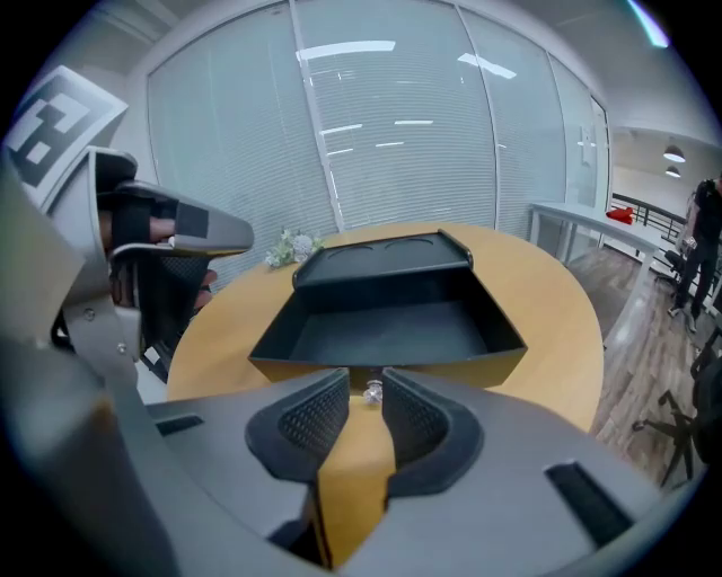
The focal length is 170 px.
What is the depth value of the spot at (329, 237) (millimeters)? 833
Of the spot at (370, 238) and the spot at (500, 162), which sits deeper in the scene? spot at (500, 162)
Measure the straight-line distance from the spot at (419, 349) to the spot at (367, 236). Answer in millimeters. 585
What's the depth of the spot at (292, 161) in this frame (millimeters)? 696
